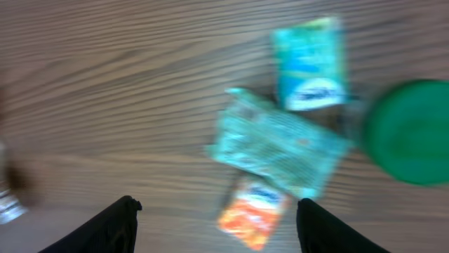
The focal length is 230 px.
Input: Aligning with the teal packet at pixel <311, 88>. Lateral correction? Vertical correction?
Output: 7.6 cm to the right, then 1.8 cm up
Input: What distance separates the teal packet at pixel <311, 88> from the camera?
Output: 19.7 cm
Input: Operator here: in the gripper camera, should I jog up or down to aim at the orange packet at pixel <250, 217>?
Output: down
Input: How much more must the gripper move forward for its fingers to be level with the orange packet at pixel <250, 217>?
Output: 10.1 cm
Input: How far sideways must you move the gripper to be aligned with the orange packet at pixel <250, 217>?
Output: 2.8 cm to the right
